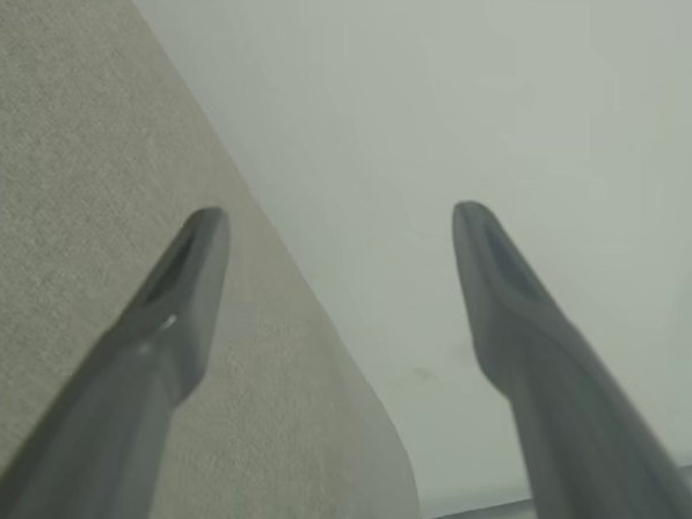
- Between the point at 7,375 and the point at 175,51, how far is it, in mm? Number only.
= 471
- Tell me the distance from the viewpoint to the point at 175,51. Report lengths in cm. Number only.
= 59.0
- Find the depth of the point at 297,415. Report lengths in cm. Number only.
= 42.0
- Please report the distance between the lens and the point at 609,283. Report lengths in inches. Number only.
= 33.6
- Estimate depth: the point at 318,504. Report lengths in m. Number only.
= 0.413
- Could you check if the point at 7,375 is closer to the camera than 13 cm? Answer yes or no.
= No.
